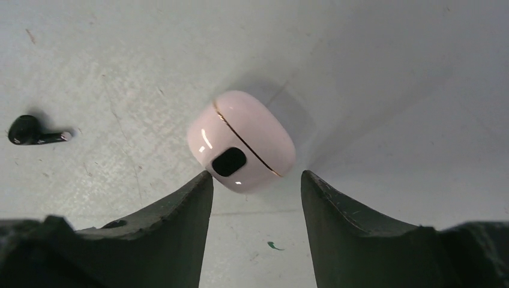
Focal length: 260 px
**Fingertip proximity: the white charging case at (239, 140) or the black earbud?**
That's the white charging case.

